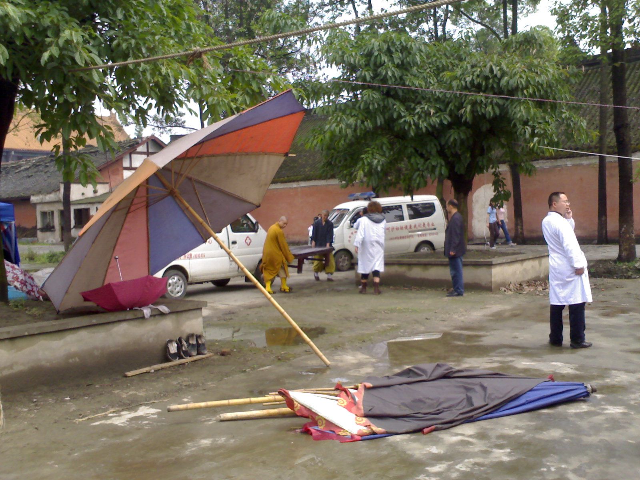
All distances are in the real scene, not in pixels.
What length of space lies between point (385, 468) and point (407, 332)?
4.77m

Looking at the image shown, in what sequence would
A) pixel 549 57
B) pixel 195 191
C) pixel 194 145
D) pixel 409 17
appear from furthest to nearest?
pixel 409 17
pixel 549 57
pixel 195 191
pixel 194 145

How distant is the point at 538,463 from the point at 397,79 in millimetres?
10136

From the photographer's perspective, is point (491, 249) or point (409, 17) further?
point (409, 17)

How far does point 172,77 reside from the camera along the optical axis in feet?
22.9

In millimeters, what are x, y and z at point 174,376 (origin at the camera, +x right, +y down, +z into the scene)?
(-1555, 1461, 6699)

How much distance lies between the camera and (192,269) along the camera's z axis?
1287 cm

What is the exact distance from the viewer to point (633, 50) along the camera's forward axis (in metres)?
23.8

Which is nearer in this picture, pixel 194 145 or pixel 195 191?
pixel 194 145

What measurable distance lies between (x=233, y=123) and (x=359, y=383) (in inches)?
111

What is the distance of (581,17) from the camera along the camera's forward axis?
1366cm

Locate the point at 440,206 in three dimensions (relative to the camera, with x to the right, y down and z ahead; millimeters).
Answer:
(3631, -1021, 18922)

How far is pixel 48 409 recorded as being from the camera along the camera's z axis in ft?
18.6

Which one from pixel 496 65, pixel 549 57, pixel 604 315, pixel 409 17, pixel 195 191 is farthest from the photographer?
pixel 409 17

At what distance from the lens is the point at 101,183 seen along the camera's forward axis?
3278 cm

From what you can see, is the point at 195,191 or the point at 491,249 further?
the point at 491,249

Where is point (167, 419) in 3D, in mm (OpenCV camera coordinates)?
(-1299, 1524, 5332)

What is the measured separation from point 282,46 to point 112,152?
69.6 feet

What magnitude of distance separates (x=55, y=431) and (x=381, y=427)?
268cm

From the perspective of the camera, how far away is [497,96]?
11516 millimetres

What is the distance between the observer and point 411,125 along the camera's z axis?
12.6 m

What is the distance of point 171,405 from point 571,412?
3.40 metres

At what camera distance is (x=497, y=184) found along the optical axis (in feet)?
49.6
